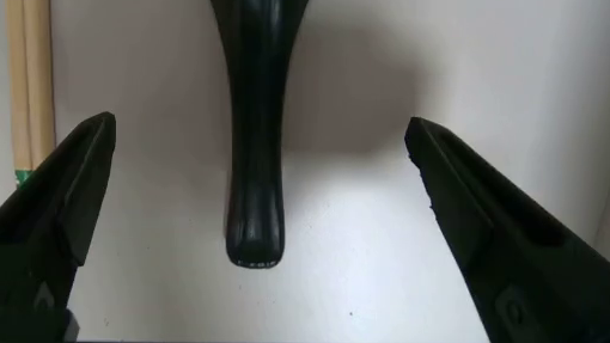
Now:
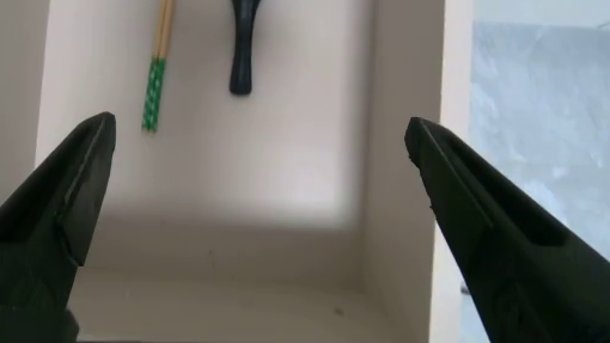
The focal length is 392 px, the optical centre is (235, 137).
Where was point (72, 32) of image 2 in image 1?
out of view
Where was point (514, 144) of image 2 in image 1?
out of view
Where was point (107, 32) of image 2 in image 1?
out of view
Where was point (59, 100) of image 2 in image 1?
out of view
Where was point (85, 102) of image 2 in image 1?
out of view
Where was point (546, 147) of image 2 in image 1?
out of view
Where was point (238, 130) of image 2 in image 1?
[255, 296]
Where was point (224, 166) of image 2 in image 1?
out of view
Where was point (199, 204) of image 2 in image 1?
out of view
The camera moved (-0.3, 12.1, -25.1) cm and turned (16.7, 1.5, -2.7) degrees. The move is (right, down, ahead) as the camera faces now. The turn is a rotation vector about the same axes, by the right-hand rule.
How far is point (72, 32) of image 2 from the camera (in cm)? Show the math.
In image 1: out of view, so can't triangulate
Depth by eye ~ 39.1 cm
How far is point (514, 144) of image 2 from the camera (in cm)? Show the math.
In image 1: out of view, so can't triangulate
Depth by eye ~ 74.4 cm
